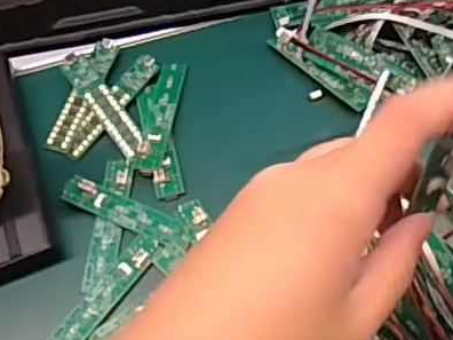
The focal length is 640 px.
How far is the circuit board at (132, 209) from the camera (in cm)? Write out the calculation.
Opposite edges: (63, 187), (188, 241)
Physical size: about 8.4 cm
Apparent size = sqrt((188 - 63)^2 + (241 - 187)^2) = 136 px
Depth = focal length * physical size / apparent size = 640 * 8.4 / 136 = 39.5 cm
